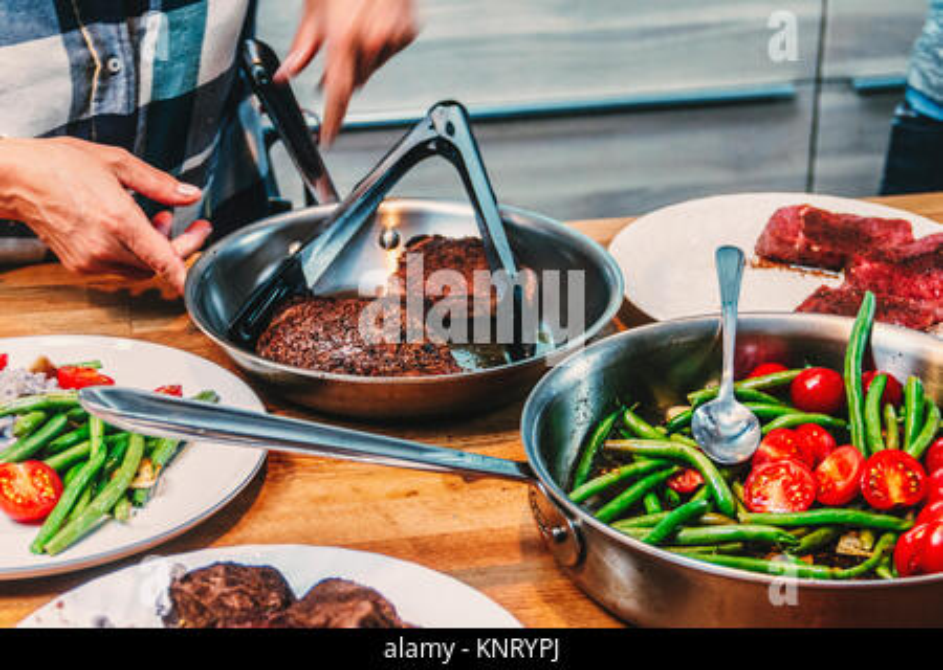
### From this vantage point, how far off is the frying pan at 369,273? Tell me briefly.
Roughly 111.0cm from the viewpoint.

### depth of the metal tongs
Tell me briefly.
99.7cm, roughly.

### How far away does the white plate at 300,574 sit from the point where this was shot? Tell me briefly.
76.2cm, roughly.

### Can you tell me which is farther away, the green bean at 830,518 or the cooked steak slice at 346,342? Tell me briefly.
The cooked steak slice is the farther one.

### I'd like the distance from the camera to the serving spoon. Tell me briefly.
That's 83.5cm.

### distance camera the surface at 122,210
Tell me briefly.
About 101.1cm from the camera.

### Between the frying pan at 369,273 and the serving spoon at 726,409, what's the distance? Tell me briefly.
Looks like 36.4cm.

